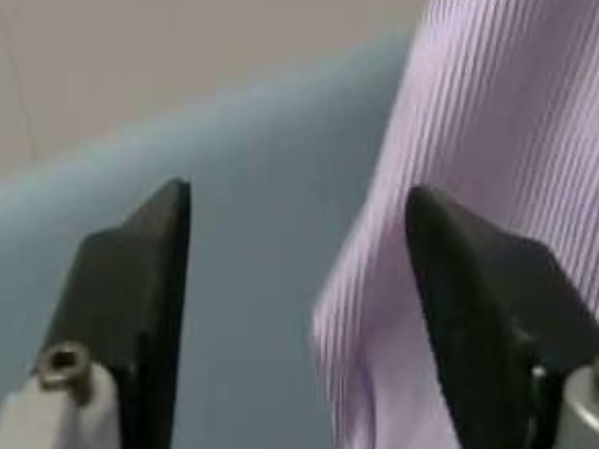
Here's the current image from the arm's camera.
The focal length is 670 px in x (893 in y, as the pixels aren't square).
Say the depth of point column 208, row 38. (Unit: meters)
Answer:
0.607 m
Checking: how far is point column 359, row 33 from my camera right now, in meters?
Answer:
0.671 m
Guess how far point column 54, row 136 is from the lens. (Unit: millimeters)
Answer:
546 mm
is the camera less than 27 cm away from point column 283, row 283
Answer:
No
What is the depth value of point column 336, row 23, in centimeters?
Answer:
66.0 cm
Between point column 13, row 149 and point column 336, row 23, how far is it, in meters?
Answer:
0.316 m
